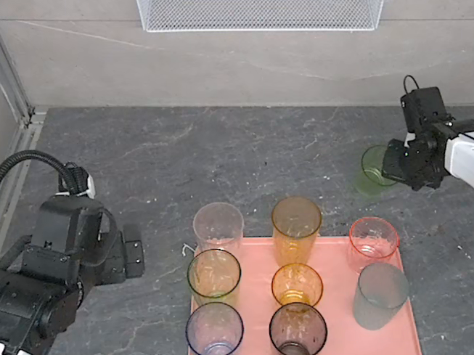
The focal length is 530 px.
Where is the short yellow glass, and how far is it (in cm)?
(293, 282), 91.0 cm
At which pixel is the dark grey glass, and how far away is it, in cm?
(296, 340), 87.0 cm
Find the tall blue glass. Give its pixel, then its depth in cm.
(216, 340), 85.5 cm
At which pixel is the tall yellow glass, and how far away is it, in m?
(295, 234), 0.854 m
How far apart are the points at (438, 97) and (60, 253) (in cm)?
59.8
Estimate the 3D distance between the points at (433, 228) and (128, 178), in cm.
62.4
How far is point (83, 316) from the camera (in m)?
0.917
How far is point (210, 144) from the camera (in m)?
1.173
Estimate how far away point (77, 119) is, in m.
1.221
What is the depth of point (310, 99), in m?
1.266
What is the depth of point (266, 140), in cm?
118.1
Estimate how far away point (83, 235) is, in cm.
54.1
